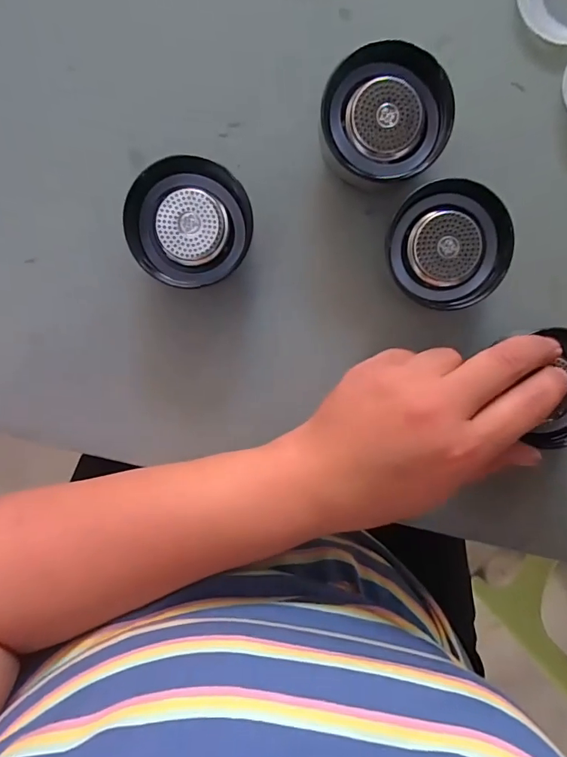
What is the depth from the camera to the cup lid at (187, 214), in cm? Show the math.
Edges: (187, 155), (187, 289)
Actual size across the view: about 7.6 cm
Apparent size = 289 - 155 = 134 px
Focal length: about 450 px
Distance = focal length * actual size / apparent size = 450 * 7.6 / 134 = 25.5 cm
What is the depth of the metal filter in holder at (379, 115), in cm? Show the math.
Edges: (384, 40), (384, 187)
Actual size across the view: about 8.1 cm
Apparent size = 187 - 40 = 147 px
Distance = focal length * actual size / apparent size = 450 * 8.1 / 147 = 24.8 cm
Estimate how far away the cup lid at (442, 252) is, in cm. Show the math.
Edges: (450, 179), (450, 310)
Actual size across the view: about 7.6 cm
Apparent size = 310 - 179 = 131 px
Distance = focal length * actual size / apparent size = 450 * 7.6 / 131 = 26.1 cm
